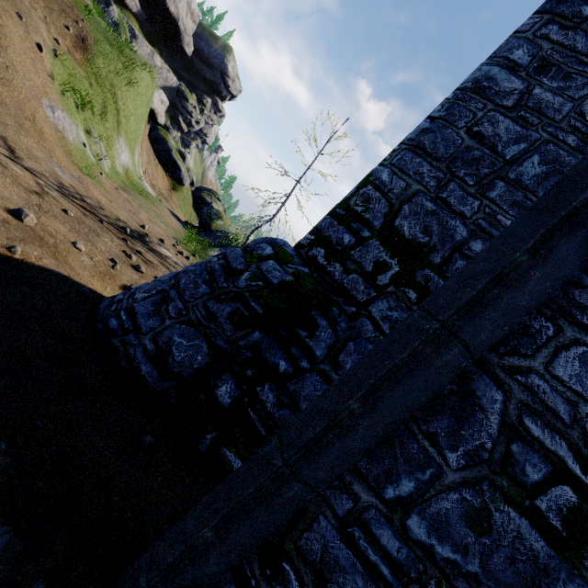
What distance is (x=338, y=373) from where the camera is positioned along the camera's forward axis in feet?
13.6

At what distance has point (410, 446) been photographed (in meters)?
1.94

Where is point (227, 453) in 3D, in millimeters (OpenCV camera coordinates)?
(-903, 2160, 3984)

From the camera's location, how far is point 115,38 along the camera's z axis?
1895 centimetres

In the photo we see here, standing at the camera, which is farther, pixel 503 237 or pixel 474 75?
pixel 474 75

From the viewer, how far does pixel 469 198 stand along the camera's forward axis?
177 inches

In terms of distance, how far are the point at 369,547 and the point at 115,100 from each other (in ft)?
76.3

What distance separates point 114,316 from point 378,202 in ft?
14.9

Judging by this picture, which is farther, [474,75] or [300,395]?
[474,75]

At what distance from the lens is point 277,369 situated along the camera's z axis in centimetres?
420

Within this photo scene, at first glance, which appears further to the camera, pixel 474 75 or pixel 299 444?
pixel 474 75

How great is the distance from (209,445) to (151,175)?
114ft

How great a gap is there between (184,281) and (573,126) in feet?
20.2

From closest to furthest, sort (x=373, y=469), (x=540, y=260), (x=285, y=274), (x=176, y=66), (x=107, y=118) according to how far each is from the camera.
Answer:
(x=540, y=260) < (x=373, y=469) < (x=285, y=274) < (x=107, y=118) < (x=176, y=66)

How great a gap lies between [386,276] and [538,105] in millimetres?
3414

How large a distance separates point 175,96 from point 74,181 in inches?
2971

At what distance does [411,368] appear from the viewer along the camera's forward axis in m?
1.82

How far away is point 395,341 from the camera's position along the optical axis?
76.9 inches

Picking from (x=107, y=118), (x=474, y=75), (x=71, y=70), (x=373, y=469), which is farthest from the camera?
(x=107, y=118)

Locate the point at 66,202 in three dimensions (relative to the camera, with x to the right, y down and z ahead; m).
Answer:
(-5.67, -2.28, 7.33)

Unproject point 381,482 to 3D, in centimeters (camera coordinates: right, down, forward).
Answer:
(58, 125, 195)

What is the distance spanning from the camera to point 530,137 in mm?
4391

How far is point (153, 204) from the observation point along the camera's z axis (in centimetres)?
2062
